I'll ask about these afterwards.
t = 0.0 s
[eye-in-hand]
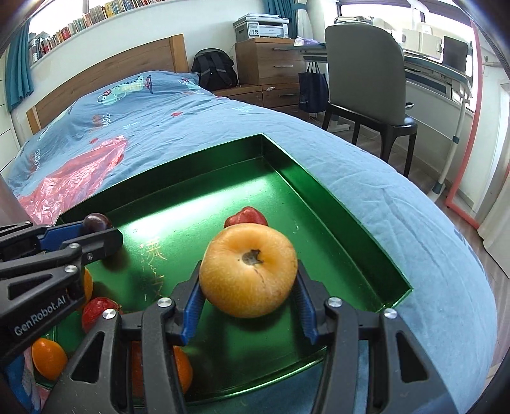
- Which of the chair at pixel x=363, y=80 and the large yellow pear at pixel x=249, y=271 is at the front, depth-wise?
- the large yellow pear
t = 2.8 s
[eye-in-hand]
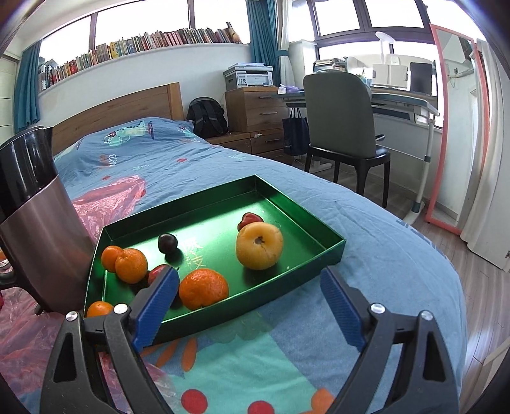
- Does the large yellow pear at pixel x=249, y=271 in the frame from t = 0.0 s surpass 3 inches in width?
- no
